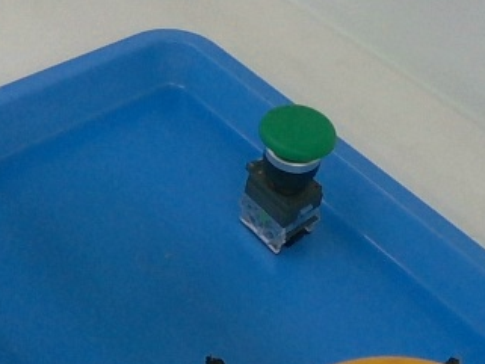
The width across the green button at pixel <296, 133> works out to 38 mm.
